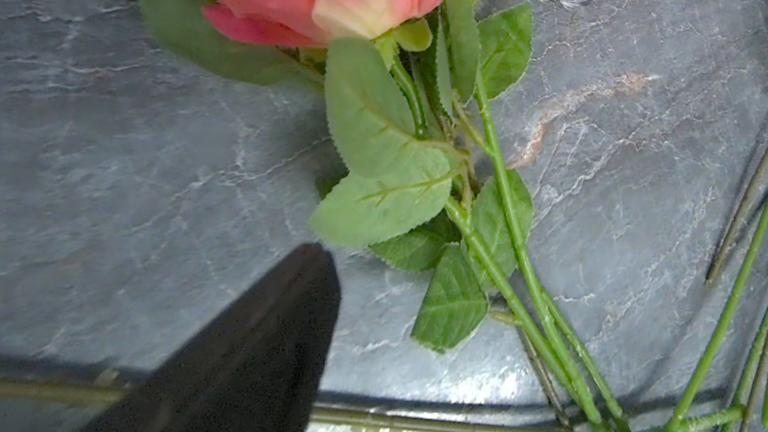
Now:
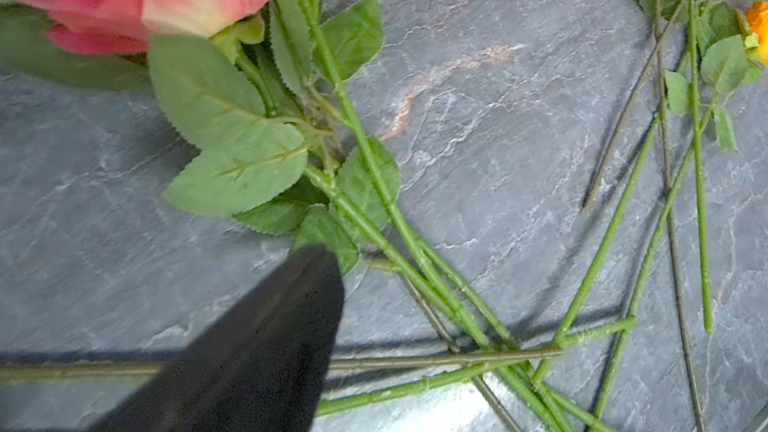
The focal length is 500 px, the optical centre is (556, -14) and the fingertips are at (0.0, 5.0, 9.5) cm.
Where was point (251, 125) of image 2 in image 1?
[403, 147]
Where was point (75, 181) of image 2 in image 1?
[211, 179]
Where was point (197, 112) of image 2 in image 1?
[358, 130]
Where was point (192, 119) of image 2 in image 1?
[352, 138]
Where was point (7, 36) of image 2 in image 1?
[164, 7]
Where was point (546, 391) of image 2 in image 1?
out of view
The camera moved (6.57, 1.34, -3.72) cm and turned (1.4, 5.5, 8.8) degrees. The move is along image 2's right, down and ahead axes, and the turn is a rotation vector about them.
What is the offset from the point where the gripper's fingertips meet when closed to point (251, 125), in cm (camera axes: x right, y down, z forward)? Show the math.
In image 1: (403, 147)
Lens distortion: small
With the camera's turn undone = (403, 147) rotated by (-1.4, -5.5, -8.8) degrees = (376, 192)
Parallax in x = 376 − 251 = 125 px
Pixels from centre = 376 − 556 = -180 px
Depth = (focal length × move right − pixels from centre × move ahead) / parallax = (500 × 6.57 − (-180) × (-3.72)) / 125 = (3285 − 669.6) / 125 = 2615.4 / 125 = 20.9 cm
Right of the camera ≈ -12.8 cm
Down from the camera ≈ 5.4 cm
From the fingertips = (right, down, depth) − fingertips = (-12.8, 5.4, 20.9) − (0.0, 5.0, 9.5) = (-12.8, 0.4, 11.4) cm
Between the fingers? no
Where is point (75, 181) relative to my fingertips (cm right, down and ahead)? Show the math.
In image 1: (211, 179)
Lens distortion: small
With the camera's turn undone = (211, 179) rotated by (-1.4, -5.5, -8.8) degrees = (169, 267)
Parallax in x = 169 − 75 = 94 px
Pixels from centre = 169 − 556 = -387 px
Depth = (focal length × move right − pixels from centre × move ahead) / parallax = (500 × 6.57 − (-387) × (-3.72)) / 94 = (3285 − 1439.64) / 94 = 1845.36 / 94 = 19.6 cm
Right of the camera ≈ -18.9 cm
Down from the camera ≈ 7.2 cm
From the fingertips = (right, down, depth) − fingertips = (-18.9, 7.2, 19.6) − (0.0, 5.0, 9.5) = (-18.9, 2.2, 10.1) cm
Between the fingers? no
